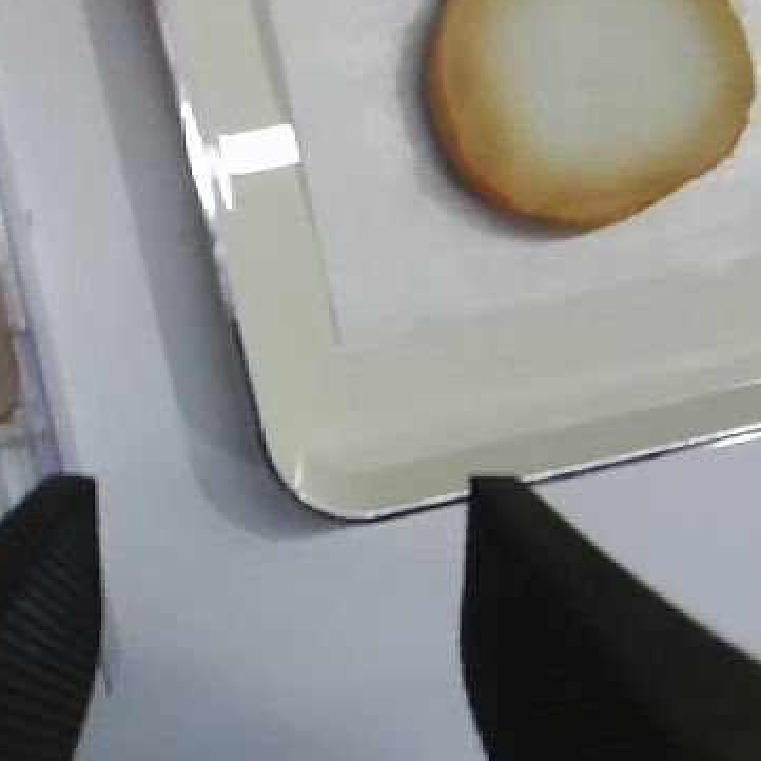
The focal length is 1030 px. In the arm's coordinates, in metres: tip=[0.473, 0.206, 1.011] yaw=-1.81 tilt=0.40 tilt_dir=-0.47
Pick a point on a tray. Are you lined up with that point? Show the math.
Tray: at (431, 344)
Going straight down, the gripper lands at: (216, 414)
Offset right in the picture ≈ 0.066 m
Offset up in the picture ≈ 0.020 m
Picture right, in the arm's axes = (cos(yaw), sin(yaw)) = (cos(-1.81), sin(-1.81)) = (-0.237, -0.972)
Picture up, in the arm's axes = (-sin(yaw), cos(yaw)) = (0.972, -0.237)
Move = offset right × picture right + offset up × picture up = 0.066 × (-0.237, -0.972) + 0.020 × (0.972, -0.237) = (0.004, -0.069) m
New position = tip + move = (0.473, 0.206) + (0.004, -0.069) = (0.477, 0.137) m
Length of the move = √(0.004² + (-0.069)²) = 0.069 m
Lined up (within 0.02 m)? 0.069 ≥ 0.02, so no
